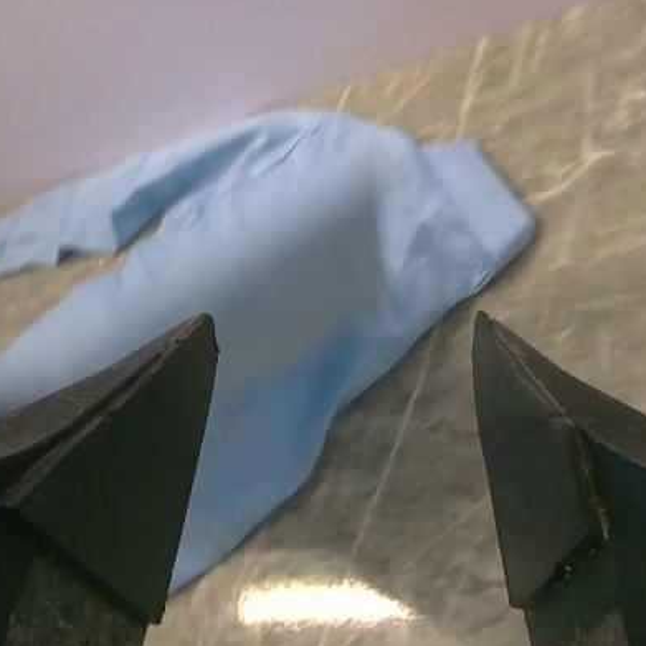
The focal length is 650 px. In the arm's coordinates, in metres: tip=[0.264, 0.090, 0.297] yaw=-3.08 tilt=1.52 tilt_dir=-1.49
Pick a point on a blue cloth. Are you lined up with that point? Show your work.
Blue cloth: at (326, 237)
Spot straight below the gripper: (585, 572)
Gap right in the image ≈ -0.174 m
Gap up in the image ≈ 0.294 m
Image right, in the arm's axes = (cos(yaw), sin(yaw)) = (cos(-3.08), sin(-3.08)) = (-0.998, -0.062)
Image up, in the arm's axes = (-sin(yaw), cos(yaw)) = (0.062, -0.998)
Move = gap right * image right + gap up * image up = -0.174 * (-0.998, -0.062) + 0.294 * (0.062, -0.998) = (0.192, -0.283) m
Goal = tip + move = (0.264, 0.090) + (0.192, -0.283) = (0.456, -0.193) m
Distance to move = sqrt(0.192^2 + (-0.283)^2) = 0.342 m
Lined up (within 0.02 m)? 0.342 >= 0.02, so no
